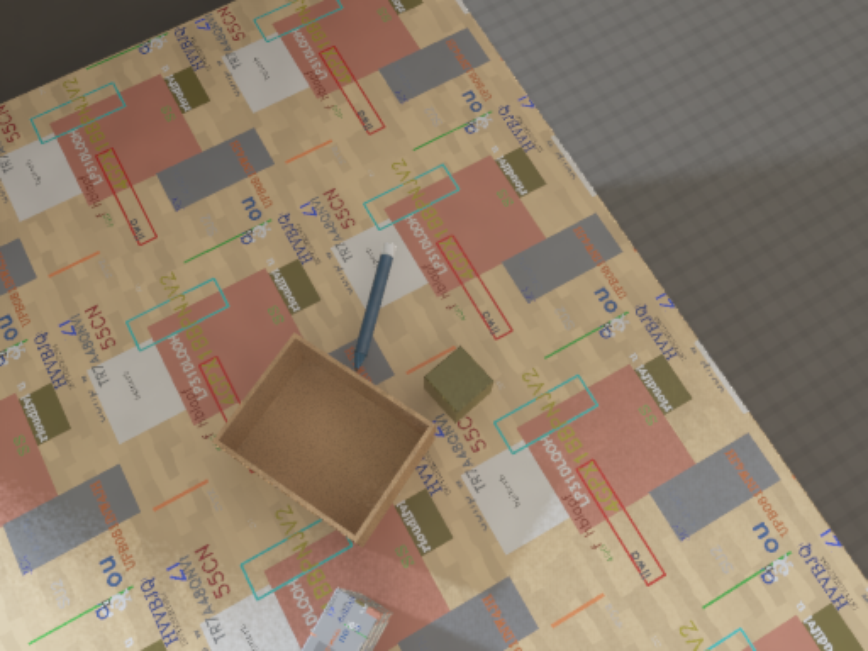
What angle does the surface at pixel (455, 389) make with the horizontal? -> 0 degrees.
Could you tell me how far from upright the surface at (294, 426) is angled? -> 90 degrees.
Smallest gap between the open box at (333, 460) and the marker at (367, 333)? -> 0.4 in.
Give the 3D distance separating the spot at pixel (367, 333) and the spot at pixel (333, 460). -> 4.8 in.
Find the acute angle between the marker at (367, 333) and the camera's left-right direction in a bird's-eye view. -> 77 degrees.
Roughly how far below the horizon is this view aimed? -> 71 degrees.
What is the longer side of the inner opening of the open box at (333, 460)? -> 5.6 in.
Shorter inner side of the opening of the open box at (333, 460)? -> 4.3 in.
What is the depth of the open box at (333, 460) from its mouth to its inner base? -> 2.4 in.
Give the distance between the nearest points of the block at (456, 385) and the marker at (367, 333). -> 2.4 in.
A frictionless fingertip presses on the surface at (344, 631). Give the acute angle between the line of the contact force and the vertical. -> 0 degrees.
